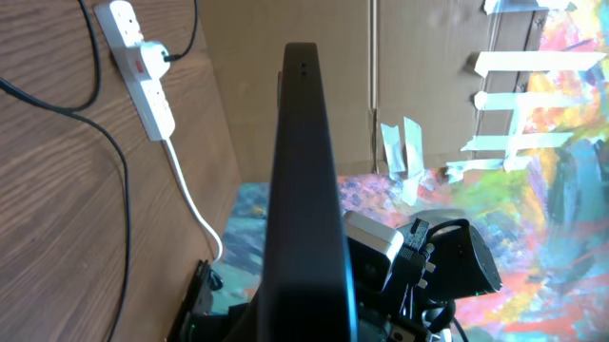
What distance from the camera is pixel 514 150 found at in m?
0.968

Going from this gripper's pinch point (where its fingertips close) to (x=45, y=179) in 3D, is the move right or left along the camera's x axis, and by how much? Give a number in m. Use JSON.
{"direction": "left", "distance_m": 0.268}

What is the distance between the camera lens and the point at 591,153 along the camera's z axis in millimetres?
973

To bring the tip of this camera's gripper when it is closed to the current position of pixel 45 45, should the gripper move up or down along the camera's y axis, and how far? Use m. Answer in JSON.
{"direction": "up", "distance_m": 0.171}

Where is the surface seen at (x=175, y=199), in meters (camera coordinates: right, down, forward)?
(-0.245, 0.052, 0.583)

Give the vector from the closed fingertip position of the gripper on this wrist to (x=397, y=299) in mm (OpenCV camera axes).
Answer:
(64, 54, 116)

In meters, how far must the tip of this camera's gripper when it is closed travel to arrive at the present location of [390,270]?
0.117

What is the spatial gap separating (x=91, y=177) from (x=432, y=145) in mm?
881

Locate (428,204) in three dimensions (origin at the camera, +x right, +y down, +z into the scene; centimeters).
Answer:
(43.5, 11.7, 109.1)

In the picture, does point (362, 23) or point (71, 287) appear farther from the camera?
point (362, 23)

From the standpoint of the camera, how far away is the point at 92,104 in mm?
392

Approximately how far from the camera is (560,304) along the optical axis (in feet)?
4.397

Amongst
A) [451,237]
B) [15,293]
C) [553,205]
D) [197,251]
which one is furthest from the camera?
[553,205]

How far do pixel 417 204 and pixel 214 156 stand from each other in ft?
2.333

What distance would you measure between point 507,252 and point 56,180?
4.634 feet

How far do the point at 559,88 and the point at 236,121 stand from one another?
3.042 feet

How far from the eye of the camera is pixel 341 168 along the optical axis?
1.010 m

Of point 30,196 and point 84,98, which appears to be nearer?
point 30,196

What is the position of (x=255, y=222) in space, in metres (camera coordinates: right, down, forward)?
(-0.185, 0.190, 1.148)

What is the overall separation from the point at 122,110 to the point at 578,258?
5.278ft

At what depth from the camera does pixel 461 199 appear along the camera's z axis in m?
1.073

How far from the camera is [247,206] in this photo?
3.638 feet

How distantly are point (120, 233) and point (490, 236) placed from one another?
1.219 metres

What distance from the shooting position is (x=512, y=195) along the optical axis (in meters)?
1.063

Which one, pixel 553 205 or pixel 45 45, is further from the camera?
pixel 553 205

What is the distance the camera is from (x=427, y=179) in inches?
40.53

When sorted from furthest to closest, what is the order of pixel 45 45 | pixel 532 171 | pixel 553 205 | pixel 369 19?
pixel 553 205 → pixel 532 171 → pixel 369 19 → pixel 45 45
